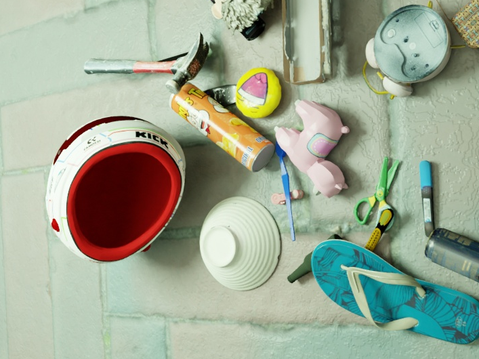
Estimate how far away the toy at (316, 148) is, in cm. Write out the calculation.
Opposite edges: (277, 126), (338, 193)
True span parallel to the image plane ~ 15.3 cm
Apparent span = sqrt((338 - 277)**2 + (193 - 126)**2) = 91 px
Focal length ~ 620 px
Distance from the camera = focal length * true span / apparent span = 620 * 15.3 / 91 = 104.2 cm
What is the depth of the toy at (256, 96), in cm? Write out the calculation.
Opposite edges: (258, 67), (258, 118)
True span parallel to the image plane ~ 9.2 cm
Apparent span = 118 - 67 = 51 px
Distance from the camera = focal length * true span / apparent span = 620 * 9.2 / 51 = 111.8 cm
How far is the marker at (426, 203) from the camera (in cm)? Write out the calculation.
Opposite edges: (425, 160), (429, 236)
True span parallel to the image plane ~ 12.2 cm
Apparent span = sqrt((429 - 425)**2 + (236 - 160)**2) = 76 px
Distance from the camera = focal length * true span / apparent span = 620 * 12.2 / 76 = 99.5 cm
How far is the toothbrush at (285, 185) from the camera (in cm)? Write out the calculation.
Opposite edges: (278, 143), (295, 239)
True span parallel to the image plane ~ 16.9 cm
Apparent span = sqrt((295 - 278)**2 + (239 - 143)**2) = 97 px
Distance from the camera = focal length * true span / apparent span = 620 * 16.9 / 97 = 108.0 cm
